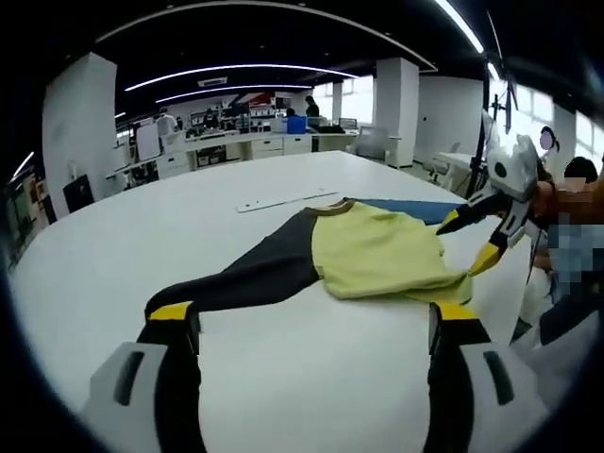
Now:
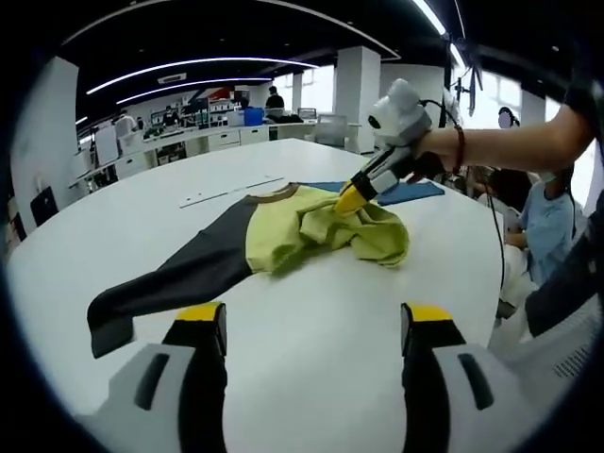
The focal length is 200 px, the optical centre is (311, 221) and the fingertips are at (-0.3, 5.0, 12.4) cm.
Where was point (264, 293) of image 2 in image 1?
[324, 301]
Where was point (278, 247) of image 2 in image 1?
[344, 259]
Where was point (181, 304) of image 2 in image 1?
[249, 304]
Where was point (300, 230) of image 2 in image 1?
[362, 244]
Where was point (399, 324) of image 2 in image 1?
[428, 322]
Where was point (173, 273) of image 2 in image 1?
[242, 274]
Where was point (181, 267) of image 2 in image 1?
[251, 269]
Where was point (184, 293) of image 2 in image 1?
[254, 293]
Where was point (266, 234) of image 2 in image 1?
[330, 245]
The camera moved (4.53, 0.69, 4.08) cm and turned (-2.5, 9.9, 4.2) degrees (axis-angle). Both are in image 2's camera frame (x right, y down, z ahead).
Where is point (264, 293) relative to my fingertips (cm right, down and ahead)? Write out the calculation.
In image 1: (324, 301)
Lens distortion: too large to triangulate
Estimated depth ≈ 22.0 cm
Right of the camera ≈ -5.5 cm
Down from the camera ≈ 8.6 cm
Offset = (right, down, depth) − fingertips = (-5.5, 8.6, 22.0) − (-0.3, 5.0, 12.4) = (-5.2, 3.6, 9.6) cm
Between the fingers? no
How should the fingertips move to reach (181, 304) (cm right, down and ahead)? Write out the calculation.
In image 1: (249, 304)
Lens distortion: too large to triangulate
Estimated depth ≈ 18.6 cm
Right of the camera ≈ -15.5 cm
Down from the camera ≈ 9.9 cm
Offset = (right, down, depth) − fingertips = (-15.5, 9.9, 18.6) − (-0.3, 5.0, 12.4) = (-15.2, 4.9, 6.2) cm
Between the fingers? no
